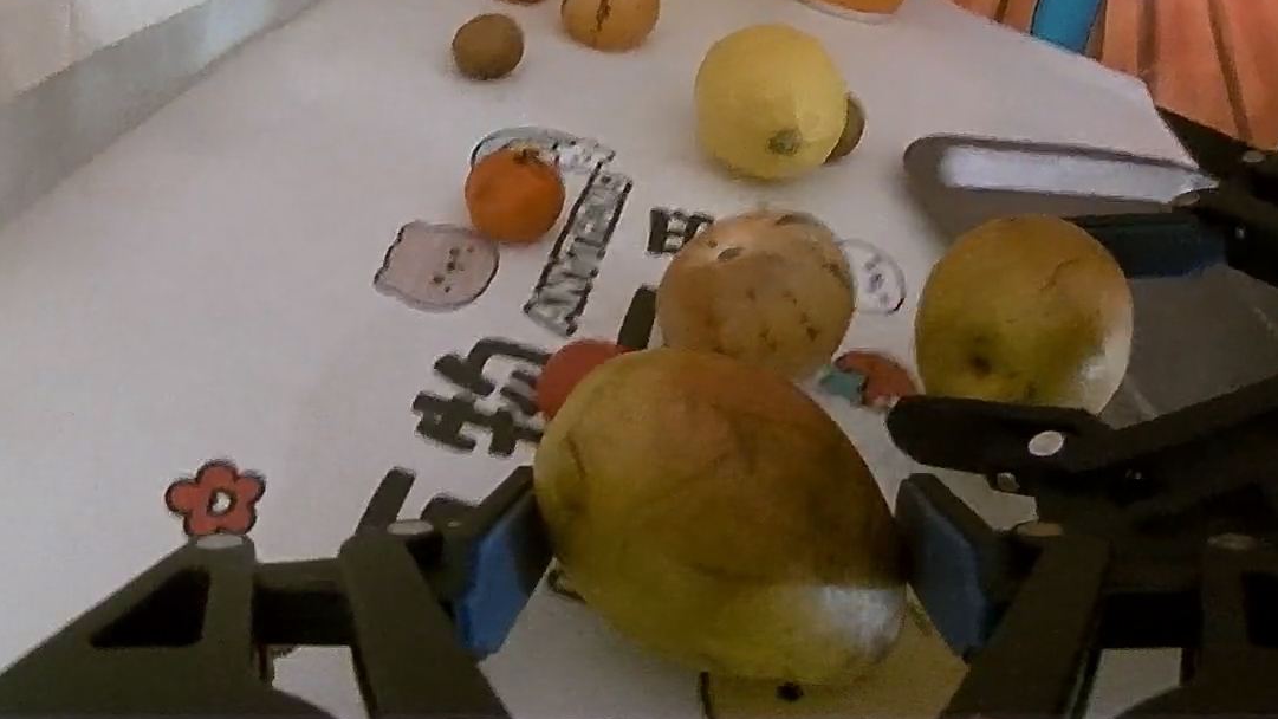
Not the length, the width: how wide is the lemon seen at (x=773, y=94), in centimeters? about 5.4 cm
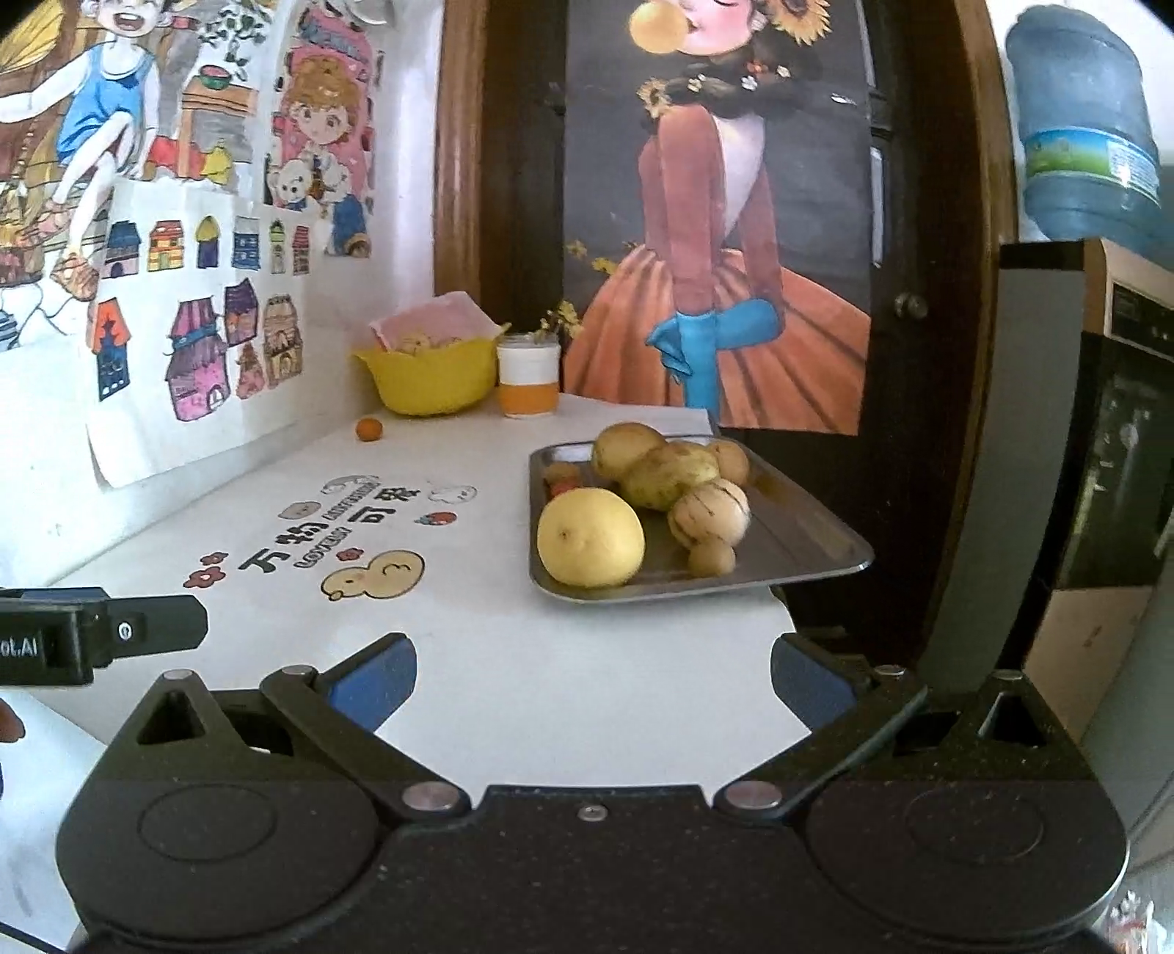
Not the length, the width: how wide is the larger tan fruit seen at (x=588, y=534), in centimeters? about 5.5 cm
